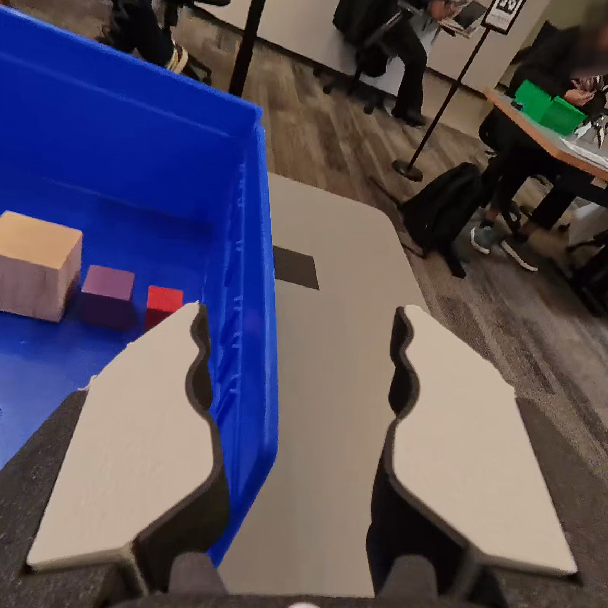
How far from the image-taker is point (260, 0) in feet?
5.235

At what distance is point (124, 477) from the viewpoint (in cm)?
6.9

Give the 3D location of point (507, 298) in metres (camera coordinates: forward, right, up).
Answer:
(2.218, 1.061, 0.011)

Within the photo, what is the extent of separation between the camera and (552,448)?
76 millimetres

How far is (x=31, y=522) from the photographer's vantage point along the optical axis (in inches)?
2.40

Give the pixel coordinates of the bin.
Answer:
(250, 177)

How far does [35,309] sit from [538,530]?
0.811ft

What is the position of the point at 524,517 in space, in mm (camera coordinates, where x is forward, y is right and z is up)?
(63, 35, -34)

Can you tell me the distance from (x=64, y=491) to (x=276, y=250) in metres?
0.325

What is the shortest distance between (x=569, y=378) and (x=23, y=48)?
7.036 ft

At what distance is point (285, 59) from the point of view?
4.065 metres

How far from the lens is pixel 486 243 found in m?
2.519

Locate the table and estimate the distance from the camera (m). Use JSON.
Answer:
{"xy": [337, 383], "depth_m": 0.289}

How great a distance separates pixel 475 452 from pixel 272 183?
1.431 feet

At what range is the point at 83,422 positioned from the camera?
0.079m

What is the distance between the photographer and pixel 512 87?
259.4cm
